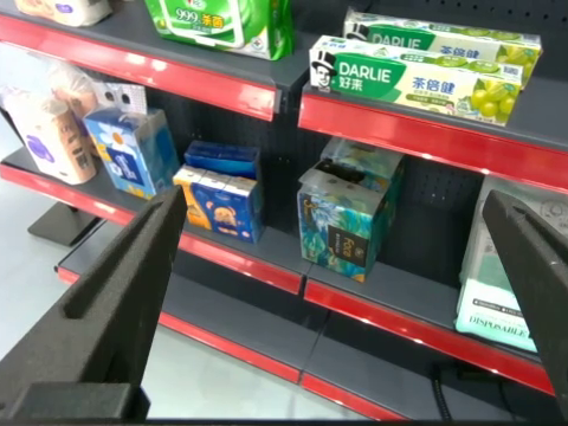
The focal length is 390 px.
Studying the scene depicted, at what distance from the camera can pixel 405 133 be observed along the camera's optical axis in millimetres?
401

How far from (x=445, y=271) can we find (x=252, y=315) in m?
0.478

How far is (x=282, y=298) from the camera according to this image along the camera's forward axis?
38.89 inches

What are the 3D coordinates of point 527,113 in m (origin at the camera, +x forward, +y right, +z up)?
(0.386, 0.249, 0.103)

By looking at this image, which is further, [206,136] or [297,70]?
[206,136]

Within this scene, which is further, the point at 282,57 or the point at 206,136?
the point at 206,136

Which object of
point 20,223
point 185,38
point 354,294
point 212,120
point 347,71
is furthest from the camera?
point 20,223

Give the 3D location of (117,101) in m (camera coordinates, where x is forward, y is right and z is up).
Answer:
(0.727, -0.300, 0.202)

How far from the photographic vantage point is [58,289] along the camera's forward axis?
1.150 meters

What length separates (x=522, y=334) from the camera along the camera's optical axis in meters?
0.574

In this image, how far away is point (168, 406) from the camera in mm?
980

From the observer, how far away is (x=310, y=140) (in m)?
0.796

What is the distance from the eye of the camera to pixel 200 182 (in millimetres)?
668

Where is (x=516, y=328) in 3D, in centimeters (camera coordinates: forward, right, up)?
(57.5, 35.8, -17.8)

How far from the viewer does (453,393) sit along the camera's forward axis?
2.739 ft

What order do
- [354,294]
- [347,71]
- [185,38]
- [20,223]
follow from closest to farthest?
1. [347,71]
2. [185,38]
3. [354,294]
4. [20,223]

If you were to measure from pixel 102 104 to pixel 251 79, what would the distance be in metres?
0.426

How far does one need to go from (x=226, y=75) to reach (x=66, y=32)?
9.99 inches

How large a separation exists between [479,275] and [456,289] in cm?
6.9

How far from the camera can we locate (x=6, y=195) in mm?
1379

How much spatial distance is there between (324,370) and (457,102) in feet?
2.253

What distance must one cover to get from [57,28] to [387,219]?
0.566 meters
